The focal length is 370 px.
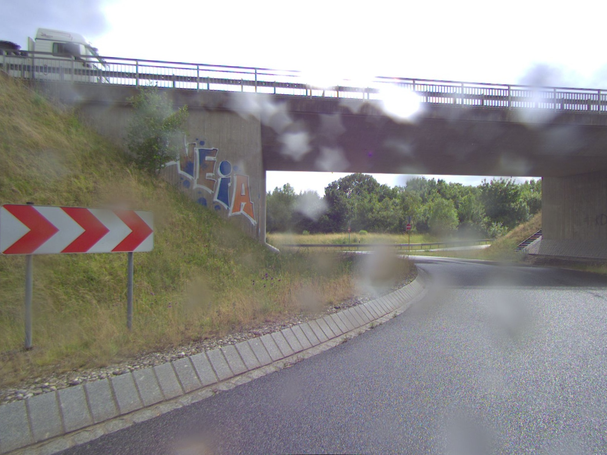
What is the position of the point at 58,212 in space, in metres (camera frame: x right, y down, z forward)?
(-2.70, -0.16, 4.31)

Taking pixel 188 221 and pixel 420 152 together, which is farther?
pixel 420 152

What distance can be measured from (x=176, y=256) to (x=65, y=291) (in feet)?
8.02

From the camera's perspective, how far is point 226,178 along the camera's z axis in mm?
14656

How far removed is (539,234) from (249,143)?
24242mm

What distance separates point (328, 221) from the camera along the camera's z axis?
75.1 metres

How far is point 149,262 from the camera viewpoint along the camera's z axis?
26.0 ft

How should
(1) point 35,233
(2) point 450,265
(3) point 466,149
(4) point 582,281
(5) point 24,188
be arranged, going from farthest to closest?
(3) point 466,149, (2) point 450,265, (4) point 582,281, (5) point 24,188, (1) point 35,233

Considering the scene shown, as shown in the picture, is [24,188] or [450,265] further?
[450,265]

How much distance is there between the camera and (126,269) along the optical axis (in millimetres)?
7500

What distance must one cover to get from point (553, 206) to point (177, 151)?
25.7m

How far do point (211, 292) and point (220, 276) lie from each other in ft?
3.17

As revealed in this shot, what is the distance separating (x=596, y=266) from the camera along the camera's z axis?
1656 centimetres

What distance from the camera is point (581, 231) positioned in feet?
77.7

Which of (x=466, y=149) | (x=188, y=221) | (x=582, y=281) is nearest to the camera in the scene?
(x=188, y=221)

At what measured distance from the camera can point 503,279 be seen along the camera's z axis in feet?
36.3

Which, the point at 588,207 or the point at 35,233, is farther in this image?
the point at 588,207

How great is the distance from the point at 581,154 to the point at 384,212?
1968 inches

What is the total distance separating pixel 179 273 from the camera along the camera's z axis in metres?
8.05

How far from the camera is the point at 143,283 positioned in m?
7.22

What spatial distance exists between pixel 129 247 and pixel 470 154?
1816cm

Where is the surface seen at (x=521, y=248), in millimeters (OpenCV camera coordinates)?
(15959, 1500, 26398)

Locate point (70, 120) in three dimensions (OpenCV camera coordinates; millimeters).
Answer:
(-6962, -3083, 11658)
